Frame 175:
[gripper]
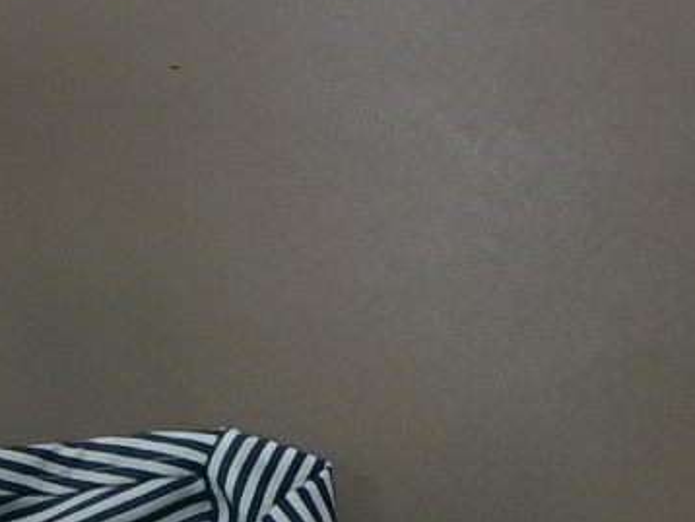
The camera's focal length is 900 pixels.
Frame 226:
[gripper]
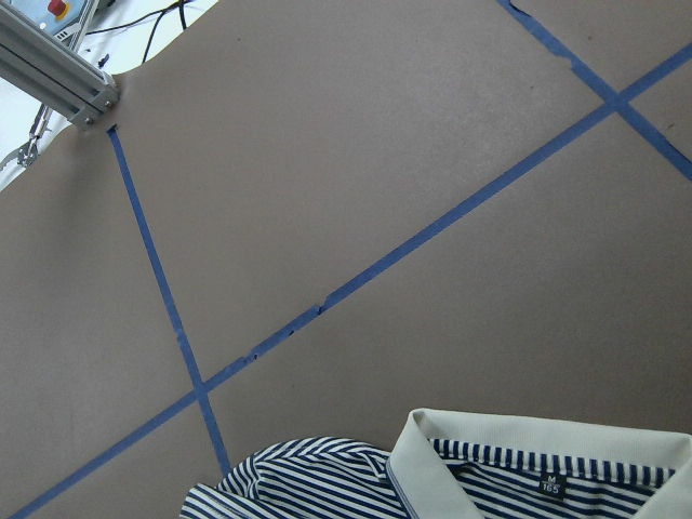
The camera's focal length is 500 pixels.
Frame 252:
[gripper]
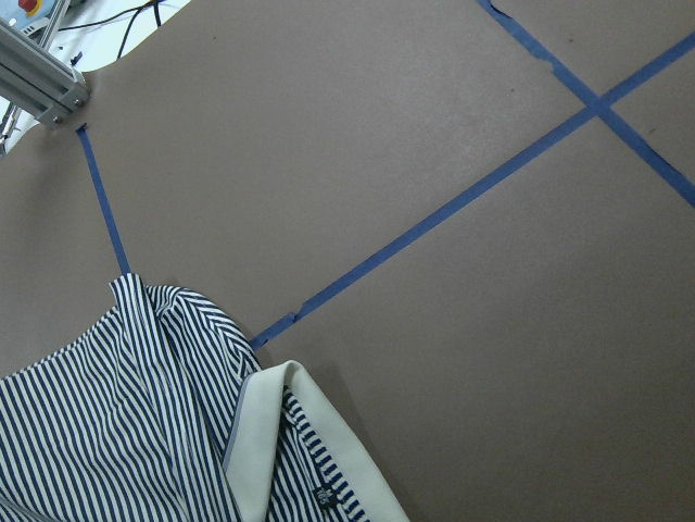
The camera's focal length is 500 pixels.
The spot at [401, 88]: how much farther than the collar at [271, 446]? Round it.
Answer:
My estimate is 8 centimetres.
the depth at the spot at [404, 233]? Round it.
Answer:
38 centimetres, roughly.
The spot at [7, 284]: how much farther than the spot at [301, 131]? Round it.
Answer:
About 8 centimetres.
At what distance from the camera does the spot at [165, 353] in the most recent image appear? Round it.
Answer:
Estimated at 40 centimetres.
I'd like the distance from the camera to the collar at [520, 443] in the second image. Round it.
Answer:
Looks like 31 centimetres.
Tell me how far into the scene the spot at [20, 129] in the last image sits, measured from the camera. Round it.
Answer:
It's about 81 centimetres away.
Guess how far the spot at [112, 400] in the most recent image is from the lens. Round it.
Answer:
About 41 centimetres.
